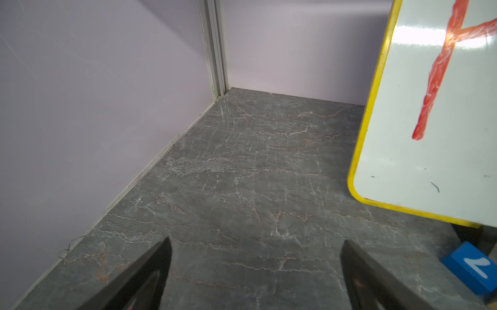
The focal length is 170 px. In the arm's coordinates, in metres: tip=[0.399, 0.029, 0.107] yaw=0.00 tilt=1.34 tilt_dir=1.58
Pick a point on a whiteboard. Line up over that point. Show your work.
Whiteboard: at (427, 171)
Going straight down, the gripper lands at: (251, 298)
Offset right in the image ~ 0.178 m
Offset up in the image ~ 0.082 m
Image right, in the arm's axes = (cos(yaw), sin(yaw)) = (cos(0.00), sin(0.00)) = (1.000, 0.000)
Image up, in the arm's axes = (-sin(yaw), cos(yaw)) = (0.000, 1.000)
Move = offset right * image right + offset up * image up = 0.178 * (1.000, 0.000) + 0.082 * (0.000, 1.000) = (0.178, 0.082) m
New position = tip + move = (0.399, 0.029) + (0.178, 0.082) = (0.577, 0.111) m
Length of the move = sqrt(0.178**2 + 0.082**2) = 0.196 m
Lined up to begin with (within 0.02 m)? 0.196 >= 0.02, so no
